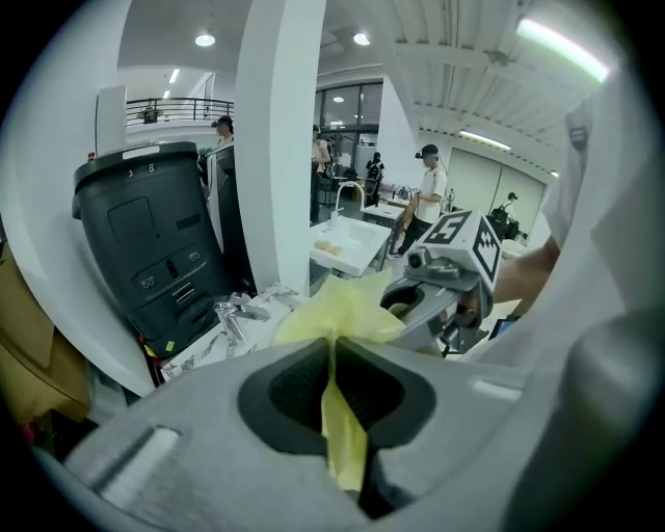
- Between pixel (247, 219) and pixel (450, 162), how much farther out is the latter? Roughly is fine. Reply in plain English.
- It's 2757 mm deeper.
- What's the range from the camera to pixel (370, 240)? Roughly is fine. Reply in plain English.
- Close to 1065 mm.
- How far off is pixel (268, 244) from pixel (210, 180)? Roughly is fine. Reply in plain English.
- Best guess: 849 mm.
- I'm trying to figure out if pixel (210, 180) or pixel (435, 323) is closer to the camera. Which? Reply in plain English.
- The closer one is pixel (435, 323).
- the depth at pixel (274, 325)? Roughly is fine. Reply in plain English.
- I'd estimate 451 mm.
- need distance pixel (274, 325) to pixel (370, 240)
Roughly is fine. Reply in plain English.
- Somewhere around 833 mm.
